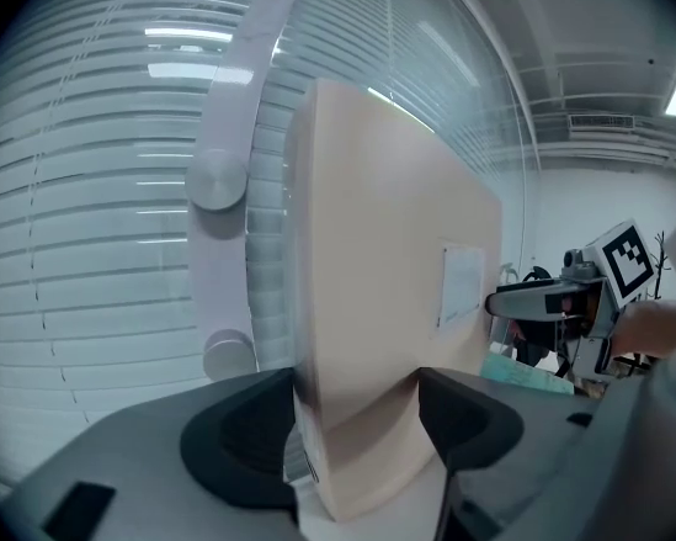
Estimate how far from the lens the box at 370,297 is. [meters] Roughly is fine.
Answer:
~0.07 m.
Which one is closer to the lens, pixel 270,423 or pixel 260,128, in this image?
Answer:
Pixel 270,423.
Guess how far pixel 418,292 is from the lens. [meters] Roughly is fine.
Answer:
~0.09 m.
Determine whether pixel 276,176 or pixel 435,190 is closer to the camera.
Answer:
Pixel 435,190.
